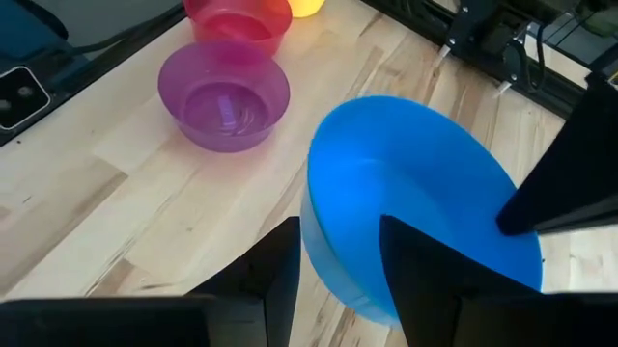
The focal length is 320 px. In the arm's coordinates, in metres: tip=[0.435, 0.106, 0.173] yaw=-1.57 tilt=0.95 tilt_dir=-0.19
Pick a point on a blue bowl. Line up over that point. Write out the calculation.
Blue bowl: pixel (400, 165)
Spot straight below the gripper: (332, 242)
Error right in the picture ≈ 0.051 m
Error up in the picture ≈ 0.061 m
Picture right, in the arm's axes = (cos(yaw), sin(yaw)) = (cos(-1.57), sin(-1.57)) = (0.001, -1.000)
Picture up, in the arm's axes = (-sin(yaw), cos(yaw)) = (1.000, 0.001)
Move = error right × picture right + error up × picture up = 0.051 × (0.001, -1.000) + 0.061 × (1.000, 0.001) = (0.061, -0.051) m
New position = tip + move = (0.435, 0.106) + (0.061, -0.051) = (0.496, 0.055) m
Length of the move = √(0.061² + (-0.051)²) = 0.080 m
Lined up before the move (within 0.02 m)? 0.080 ≥ 0.02, so no
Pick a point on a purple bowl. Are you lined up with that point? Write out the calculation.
Purple bowl: pixel (224, 87)
Spot straight below the gripper: (332, 242)
Error right in the picture ≈ -0.073 m
Error up in the picture ≈ 0.224 m
Picture right, in the arm's axes = (cos(yaw), sin(yaw)) = (cos(-1.57), sin(-1.57)) = (0.001, -1.000)
Picture up, in the arm's axes = (-sin(yaw), cos(yaw)) = (1.000, 0.001)
Move = error right × picture right + error up × picture up = -0.073 × (0.001, -1.000) + 0.224 × (1.000, 0.001) = (0.224, 0.073) m
New position = tip + move = (0.435, 0.106) + (0.224, 0.073) = (0.659, 0.179) m
Length of the move = √(0.224² + 0.073²) = 0.236 m
Lined up (within 0.02 m)? 0.236 ≥ 0.02, so no
